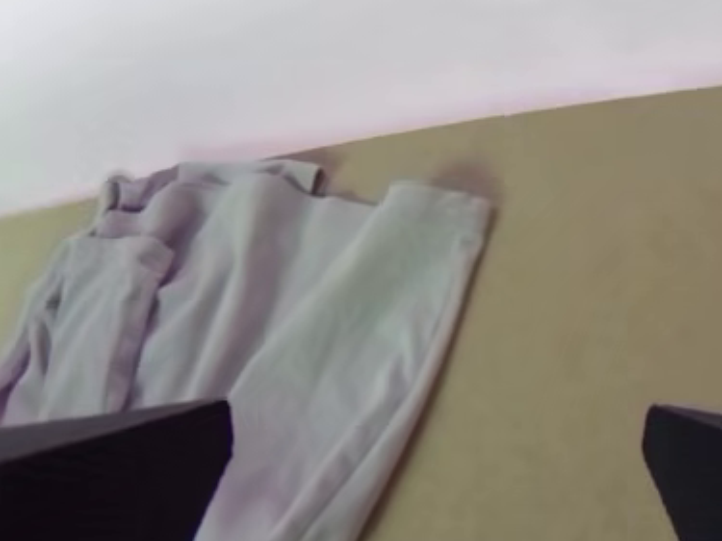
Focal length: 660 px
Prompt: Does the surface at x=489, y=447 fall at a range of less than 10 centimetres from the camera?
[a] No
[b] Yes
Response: [a]

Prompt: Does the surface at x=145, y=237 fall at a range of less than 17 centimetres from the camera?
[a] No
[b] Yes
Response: [a]

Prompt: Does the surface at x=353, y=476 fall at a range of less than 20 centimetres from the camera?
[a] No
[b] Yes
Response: [a]

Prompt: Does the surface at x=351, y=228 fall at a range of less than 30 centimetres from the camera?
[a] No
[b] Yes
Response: [a]

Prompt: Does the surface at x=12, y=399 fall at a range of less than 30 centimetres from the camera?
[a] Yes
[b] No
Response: [b]

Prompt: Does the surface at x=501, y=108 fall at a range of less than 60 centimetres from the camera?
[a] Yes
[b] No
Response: [a]

